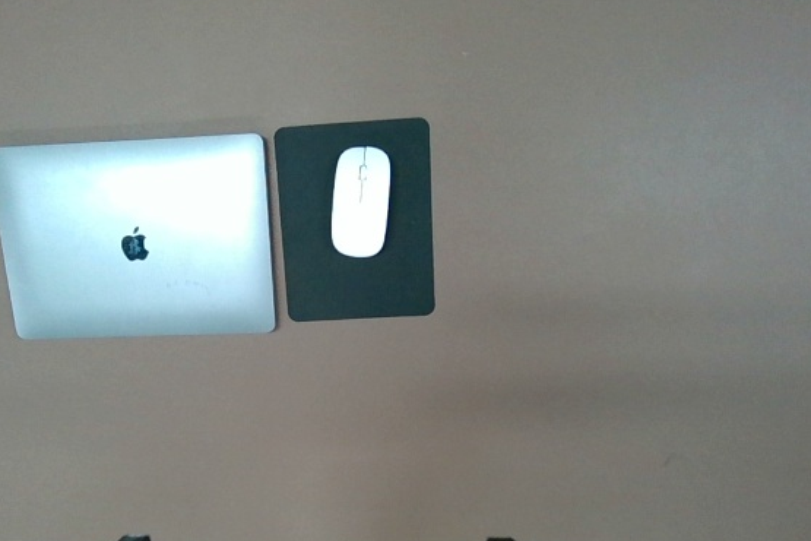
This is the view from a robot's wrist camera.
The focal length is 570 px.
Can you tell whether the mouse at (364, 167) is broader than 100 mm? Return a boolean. false
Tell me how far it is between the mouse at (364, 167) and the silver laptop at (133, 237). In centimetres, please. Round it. 26 cm
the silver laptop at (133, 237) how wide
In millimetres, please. 211 mm
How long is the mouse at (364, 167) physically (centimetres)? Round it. 11 cm
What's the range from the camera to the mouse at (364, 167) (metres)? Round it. 0.59 m
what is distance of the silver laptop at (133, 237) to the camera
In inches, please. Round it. 24 in
